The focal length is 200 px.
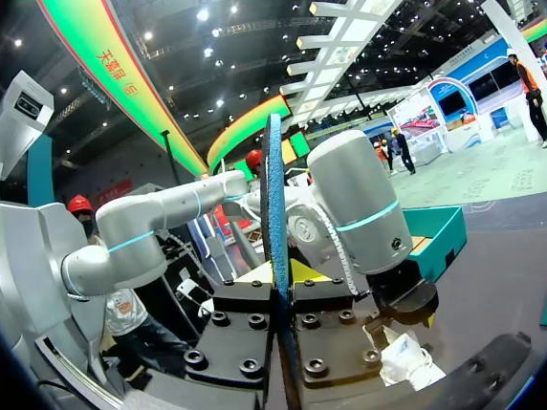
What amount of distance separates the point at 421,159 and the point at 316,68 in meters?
4.964

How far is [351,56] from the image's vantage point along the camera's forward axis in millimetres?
5824

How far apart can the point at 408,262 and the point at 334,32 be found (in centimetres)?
751.8

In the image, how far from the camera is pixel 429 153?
15.589ft

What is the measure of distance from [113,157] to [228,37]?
19.288 ft

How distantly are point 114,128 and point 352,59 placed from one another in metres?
9.153

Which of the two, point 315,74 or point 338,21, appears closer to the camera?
point 338,21

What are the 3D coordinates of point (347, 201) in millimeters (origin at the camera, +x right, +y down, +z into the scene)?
(87, -4, 228)

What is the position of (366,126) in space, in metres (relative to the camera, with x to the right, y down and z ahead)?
(3.914, -3.250, 7.426)

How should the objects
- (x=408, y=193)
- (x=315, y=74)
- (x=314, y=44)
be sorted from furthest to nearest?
1. (x=315, y=74)
2. (x=314, y=44)
3. (x=408, y=193)

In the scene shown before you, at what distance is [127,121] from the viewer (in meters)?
5.073

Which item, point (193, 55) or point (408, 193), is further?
point (193, 55)

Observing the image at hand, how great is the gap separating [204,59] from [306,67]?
143.58 inches

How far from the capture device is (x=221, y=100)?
655.2cm

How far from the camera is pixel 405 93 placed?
7178 mm

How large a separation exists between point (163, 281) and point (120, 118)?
6004 mm

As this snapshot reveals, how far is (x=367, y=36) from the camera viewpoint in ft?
15.785

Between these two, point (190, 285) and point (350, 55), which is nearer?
point (190, 285)

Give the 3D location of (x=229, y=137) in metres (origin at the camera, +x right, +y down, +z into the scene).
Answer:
(-1.692, -2.579, 7.360)

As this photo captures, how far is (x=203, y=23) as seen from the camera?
3.475 meters

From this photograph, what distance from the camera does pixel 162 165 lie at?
6.643 meters

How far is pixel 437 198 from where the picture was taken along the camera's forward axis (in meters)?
2.487

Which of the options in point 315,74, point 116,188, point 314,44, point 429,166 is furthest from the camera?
point 315,74
